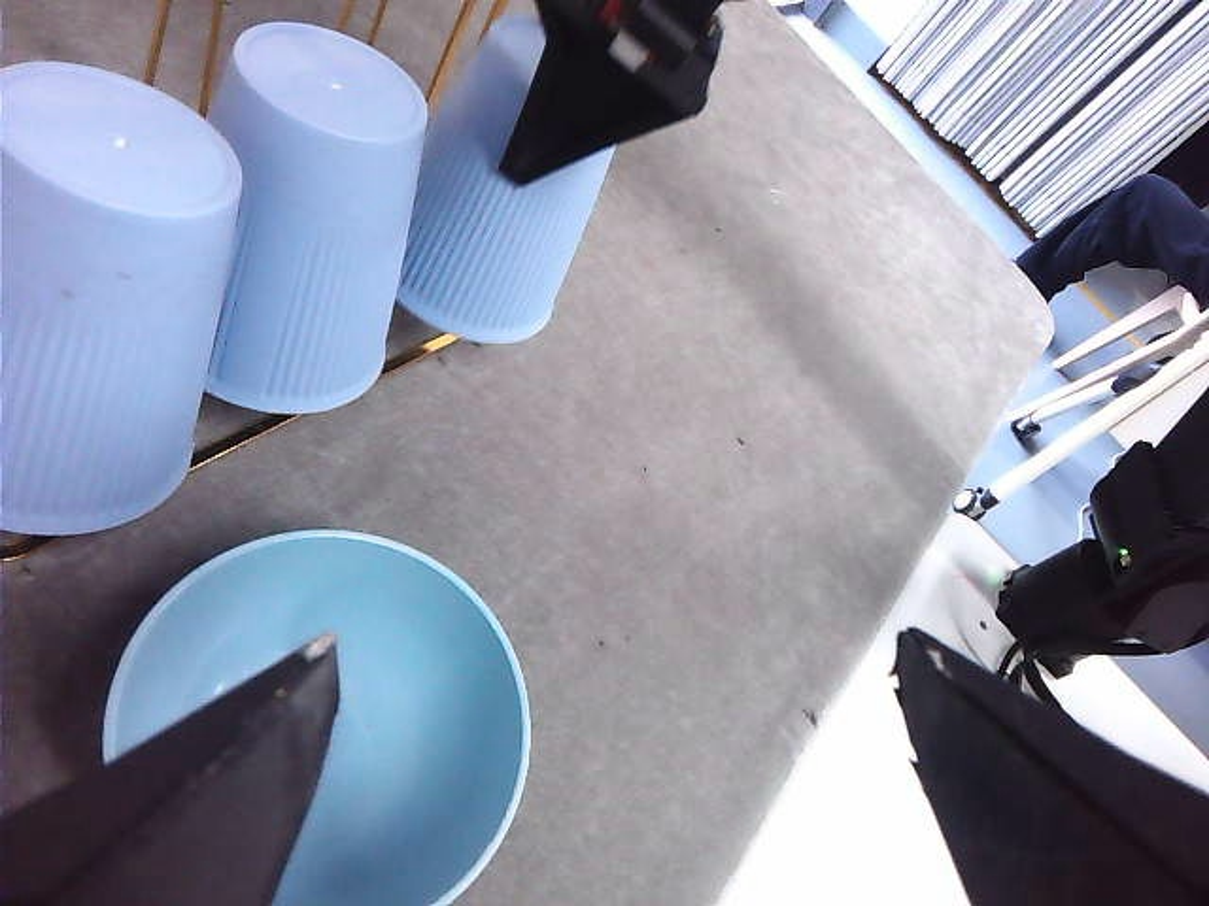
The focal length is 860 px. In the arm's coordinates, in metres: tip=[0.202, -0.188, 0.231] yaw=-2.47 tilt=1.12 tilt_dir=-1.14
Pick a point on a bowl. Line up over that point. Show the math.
Bowl: pixel (501, 661)
Spot straight below the gripper: below the image
Offset right in the image ≈ 0.032 m
Offset up in the image ≈ 0.078 m
Image right, in the arm's axes = (cos(yaw), sin(yaw)) = (cos(-2.47), sin(-2.47)) = (-0.783, -0.622)
Image up, in the arm's axes = (-sin(yaw), cos(yaw)) = (0.622, -0.783)
Move = offset right · image right + offset up · image up = 0.032 · (-0.783, -0.622) + 0.078 · (0.622, -0.783) = (0.023, -0.081) m
New position = tip + move = (0.202, -0.188) + (0.023, -0.081) = (0.225, -0.269) m
Length of the move = √(0.023² + (-0.081)²) = 0.084 m
Lined up already (within 0.02 m)? 0.084 ≥ 0.02, so no
